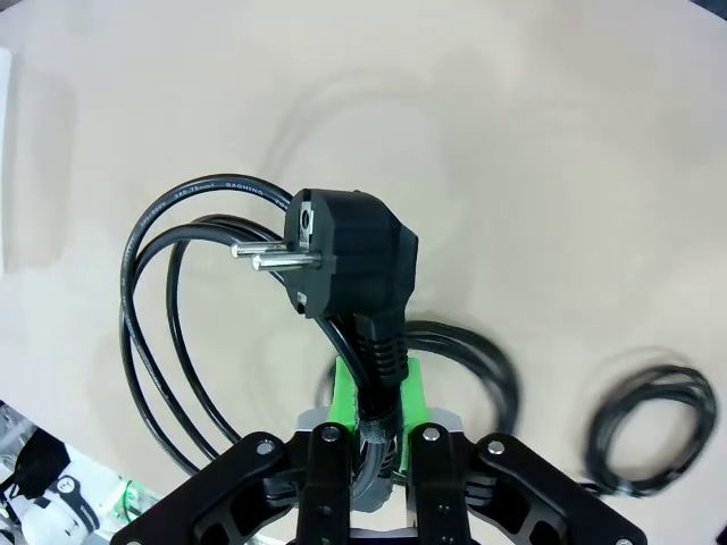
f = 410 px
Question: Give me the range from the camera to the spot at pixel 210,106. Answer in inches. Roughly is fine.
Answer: 11 in.

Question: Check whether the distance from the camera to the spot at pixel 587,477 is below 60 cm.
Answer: Yep.

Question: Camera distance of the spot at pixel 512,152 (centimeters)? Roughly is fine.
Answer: 25 cm.

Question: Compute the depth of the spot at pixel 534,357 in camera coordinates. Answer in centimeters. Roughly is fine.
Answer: 28 cm.

